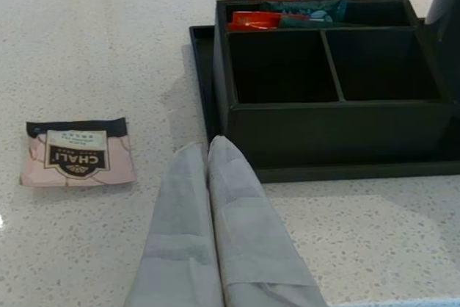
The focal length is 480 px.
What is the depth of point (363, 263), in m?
0.318
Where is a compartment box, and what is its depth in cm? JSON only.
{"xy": [334, 97], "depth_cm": 35.0}
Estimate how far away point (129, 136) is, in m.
0.423
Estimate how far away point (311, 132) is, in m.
0.353
